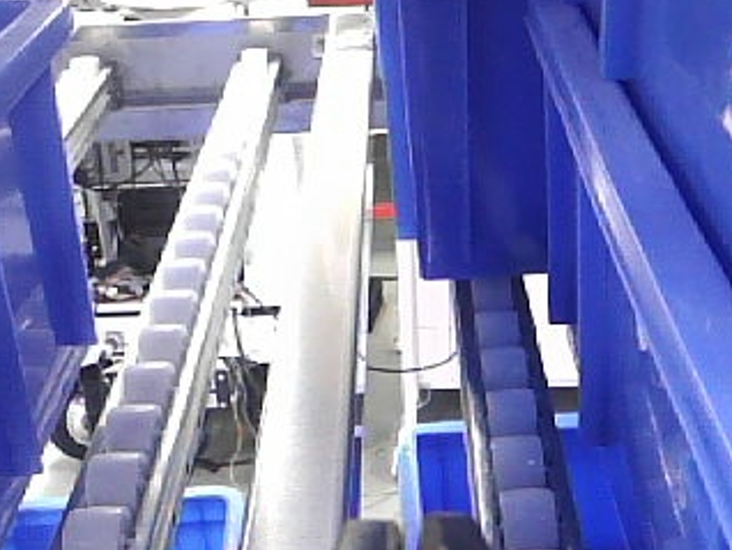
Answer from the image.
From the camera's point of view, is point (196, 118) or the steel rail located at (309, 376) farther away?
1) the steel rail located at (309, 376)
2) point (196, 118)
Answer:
2
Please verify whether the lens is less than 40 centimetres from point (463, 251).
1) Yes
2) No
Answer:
2
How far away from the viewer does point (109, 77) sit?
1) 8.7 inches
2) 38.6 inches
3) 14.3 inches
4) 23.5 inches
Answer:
2
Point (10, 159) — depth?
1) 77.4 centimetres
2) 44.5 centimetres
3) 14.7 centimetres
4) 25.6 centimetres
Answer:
2
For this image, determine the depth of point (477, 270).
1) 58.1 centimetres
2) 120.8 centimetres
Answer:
1
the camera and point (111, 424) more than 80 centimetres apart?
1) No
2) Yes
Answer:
1
